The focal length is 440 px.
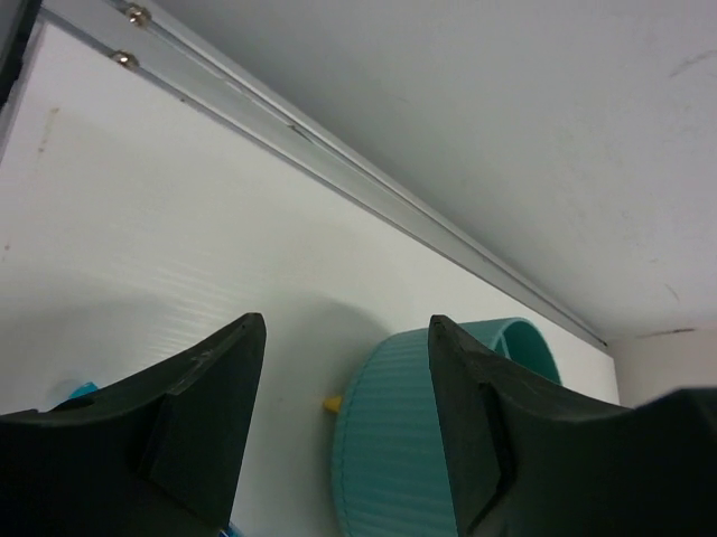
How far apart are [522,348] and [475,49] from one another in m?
0.189

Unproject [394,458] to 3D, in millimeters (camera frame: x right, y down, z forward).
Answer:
(15, 82, 195)

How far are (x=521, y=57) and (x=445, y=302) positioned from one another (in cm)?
19.2

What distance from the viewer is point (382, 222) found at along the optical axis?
1.045ft

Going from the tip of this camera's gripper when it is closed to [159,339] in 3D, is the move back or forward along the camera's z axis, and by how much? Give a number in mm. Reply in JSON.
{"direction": "forward", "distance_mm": 27}

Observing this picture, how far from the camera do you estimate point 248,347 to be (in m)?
0.130

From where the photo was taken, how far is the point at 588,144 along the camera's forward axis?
364mm

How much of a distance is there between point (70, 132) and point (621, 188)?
1.480ft

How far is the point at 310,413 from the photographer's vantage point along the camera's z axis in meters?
0.235

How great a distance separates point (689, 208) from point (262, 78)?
1.476 ft

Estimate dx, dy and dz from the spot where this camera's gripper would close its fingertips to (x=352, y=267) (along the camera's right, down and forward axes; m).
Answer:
(0.000, -0.021, 0.133)

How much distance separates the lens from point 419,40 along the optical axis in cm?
26.9

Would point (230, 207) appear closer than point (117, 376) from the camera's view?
No

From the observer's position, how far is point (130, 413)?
0.221 ft

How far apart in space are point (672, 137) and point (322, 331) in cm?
32.7

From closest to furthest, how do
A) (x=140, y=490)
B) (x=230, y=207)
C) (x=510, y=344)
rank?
(x=140, y=490) → (x=230, y=207) → (x=510, y=344)

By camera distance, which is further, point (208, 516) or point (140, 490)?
point (208, 516)

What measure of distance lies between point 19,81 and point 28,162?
0.035 m

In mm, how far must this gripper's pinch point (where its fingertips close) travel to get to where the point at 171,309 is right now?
81

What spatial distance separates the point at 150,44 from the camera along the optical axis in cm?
21.5

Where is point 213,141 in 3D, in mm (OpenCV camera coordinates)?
(-72, -65, 212)

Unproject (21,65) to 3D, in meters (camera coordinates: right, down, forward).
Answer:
(-0.129, -0.079, 0.164)

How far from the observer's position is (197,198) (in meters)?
0.200

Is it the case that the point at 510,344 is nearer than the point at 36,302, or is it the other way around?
the point at 36,302

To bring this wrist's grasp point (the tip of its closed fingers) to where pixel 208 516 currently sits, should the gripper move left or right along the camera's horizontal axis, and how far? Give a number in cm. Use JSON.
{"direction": "left", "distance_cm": 2.8}

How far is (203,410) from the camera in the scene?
0.095 meters

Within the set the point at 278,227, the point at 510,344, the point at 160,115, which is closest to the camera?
the point at 160,115
